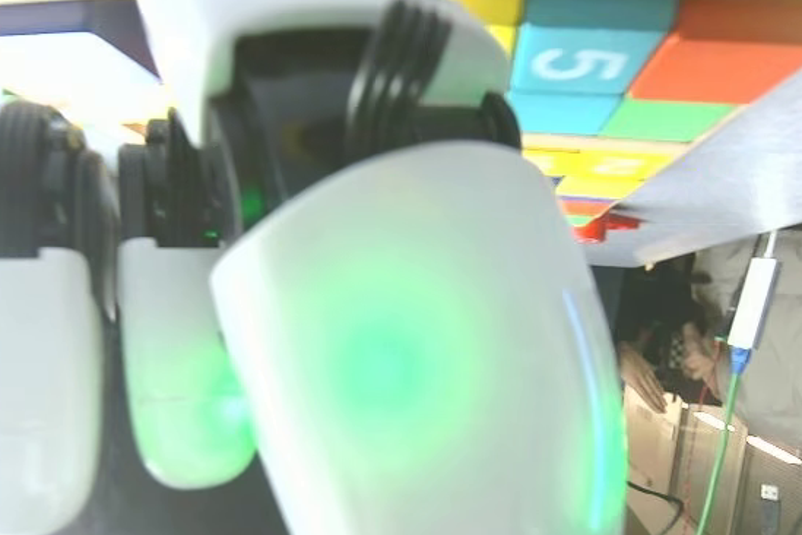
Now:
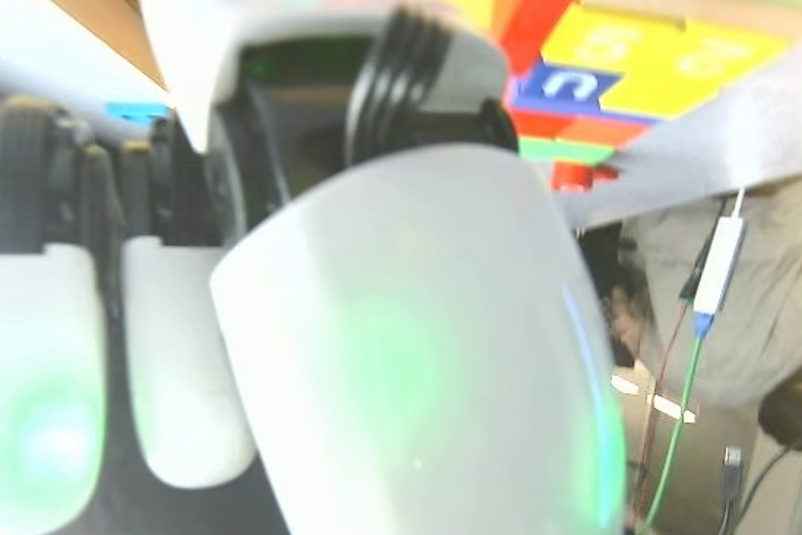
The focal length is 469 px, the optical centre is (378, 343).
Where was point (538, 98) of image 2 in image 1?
hidden
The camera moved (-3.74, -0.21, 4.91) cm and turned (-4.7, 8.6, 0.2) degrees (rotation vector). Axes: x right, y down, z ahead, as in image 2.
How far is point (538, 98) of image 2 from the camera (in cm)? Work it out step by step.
Match in image 1: hidden, so can't triangulate
Depth ≈ 17.7 cm
